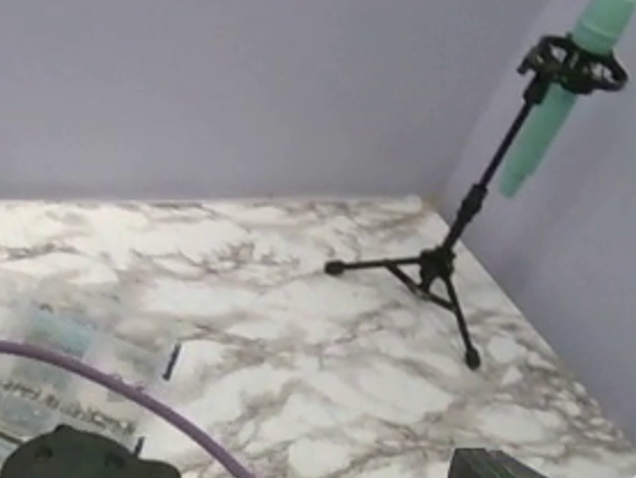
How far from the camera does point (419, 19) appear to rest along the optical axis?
3.459 feet

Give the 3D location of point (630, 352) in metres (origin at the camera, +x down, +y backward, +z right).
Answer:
(0.130, -1.036, 0.349)

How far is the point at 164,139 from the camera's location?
3.233 ft

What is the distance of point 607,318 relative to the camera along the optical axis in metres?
1.06

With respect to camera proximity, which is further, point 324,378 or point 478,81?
point 478,81

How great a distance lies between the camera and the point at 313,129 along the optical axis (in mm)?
1083

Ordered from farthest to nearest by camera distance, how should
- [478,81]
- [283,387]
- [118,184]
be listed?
[478,81], [118,184], [283,387]

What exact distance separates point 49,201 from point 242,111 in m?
0.23

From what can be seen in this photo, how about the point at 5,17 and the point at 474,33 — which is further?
the point at 474,33

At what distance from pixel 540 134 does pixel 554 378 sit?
0.885 feet

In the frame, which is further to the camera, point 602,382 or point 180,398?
point 602,382

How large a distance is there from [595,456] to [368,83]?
1.590 ft

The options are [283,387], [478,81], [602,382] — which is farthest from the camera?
[478,81]

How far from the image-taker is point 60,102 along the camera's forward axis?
0.89 m

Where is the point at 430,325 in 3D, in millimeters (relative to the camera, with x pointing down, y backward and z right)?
(98, -1024, 125)

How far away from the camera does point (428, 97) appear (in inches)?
44.99

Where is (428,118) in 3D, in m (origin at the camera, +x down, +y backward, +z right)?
(-0.147, -1.169, 0.135)

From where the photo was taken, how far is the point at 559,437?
95.0 cm

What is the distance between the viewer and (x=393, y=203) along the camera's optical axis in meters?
1.21

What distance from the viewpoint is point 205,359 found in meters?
0.84

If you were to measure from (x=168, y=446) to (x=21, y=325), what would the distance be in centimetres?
17.6

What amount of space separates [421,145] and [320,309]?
1.058 feet

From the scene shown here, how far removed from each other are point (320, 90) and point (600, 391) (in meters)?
0.48
